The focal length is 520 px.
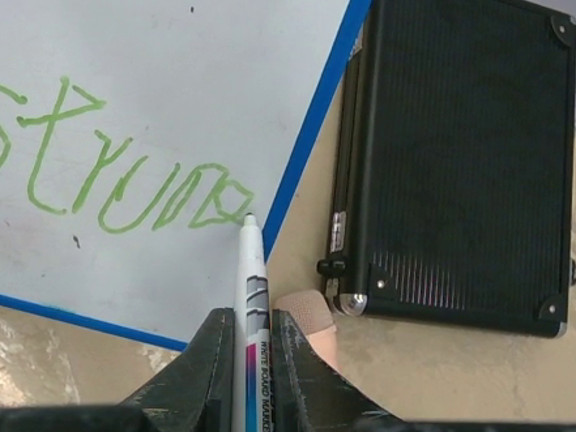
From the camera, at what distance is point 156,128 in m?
0.169

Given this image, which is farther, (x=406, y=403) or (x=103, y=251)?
(x=406, y=403)

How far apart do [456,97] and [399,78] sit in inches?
2.10

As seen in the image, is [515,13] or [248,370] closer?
[248,370]

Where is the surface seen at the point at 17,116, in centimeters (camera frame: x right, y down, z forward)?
(-8.9, -3.3, 16.7)

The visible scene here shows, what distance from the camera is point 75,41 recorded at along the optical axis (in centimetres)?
15.7

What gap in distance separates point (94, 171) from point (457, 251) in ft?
1.035

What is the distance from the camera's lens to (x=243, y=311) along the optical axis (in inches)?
5.35

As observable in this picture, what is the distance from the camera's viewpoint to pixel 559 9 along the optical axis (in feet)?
1.789

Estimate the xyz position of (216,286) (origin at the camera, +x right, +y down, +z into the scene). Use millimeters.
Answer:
(-28, 28, 200)

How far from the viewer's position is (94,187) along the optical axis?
18.0cm

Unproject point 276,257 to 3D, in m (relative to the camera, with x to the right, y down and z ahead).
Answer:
(-0.010, 0.036, 0.431)

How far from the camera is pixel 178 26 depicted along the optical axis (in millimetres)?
155

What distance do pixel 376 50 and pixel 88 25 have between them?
309mm

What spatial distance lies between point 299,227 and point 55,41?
304mm

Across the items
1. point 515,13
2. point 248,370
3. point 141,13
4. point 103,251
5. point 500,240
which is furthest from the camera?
point 515,13

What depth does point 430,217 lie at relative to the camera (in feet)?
1.354

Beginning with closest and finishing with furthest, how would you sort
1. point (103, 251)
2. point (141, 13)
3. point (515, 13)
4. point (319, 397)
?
1. point (319, 397)
2. point (141, 13)
3. point (103, 251)
4. point (515, 13)

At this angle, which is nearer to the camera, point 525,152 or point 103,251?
point 103,251

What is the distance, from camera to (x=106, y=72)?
16.1cm

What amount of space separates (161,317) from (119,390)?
207 mm

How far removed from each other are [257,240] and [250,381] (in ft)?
0.202

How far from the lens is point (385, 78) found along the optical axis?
0.421 meters
